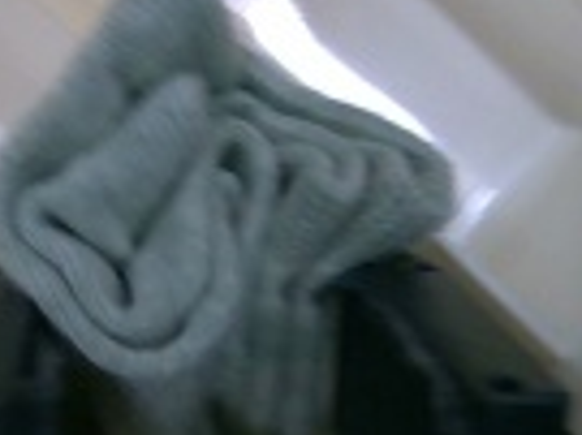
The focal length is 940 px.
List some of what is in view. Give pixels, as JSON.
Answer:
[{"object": "bunched grey sock", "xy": [209, 243]}]

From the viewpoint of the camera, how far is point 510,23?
0.162m

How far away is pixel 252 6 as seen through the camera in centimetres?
15.3

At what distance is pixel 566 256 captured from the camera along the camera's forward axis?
0.158 metres

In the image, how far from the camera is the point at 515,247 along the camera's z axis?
15.8 centimetres

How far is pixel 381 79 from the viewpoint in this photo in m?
0.157

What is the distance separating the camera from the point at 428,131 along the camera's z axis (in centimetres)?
15.8

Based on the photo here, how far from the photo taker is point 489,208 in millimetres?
159

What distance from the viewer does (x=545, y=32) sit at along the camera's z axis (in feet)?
0.536
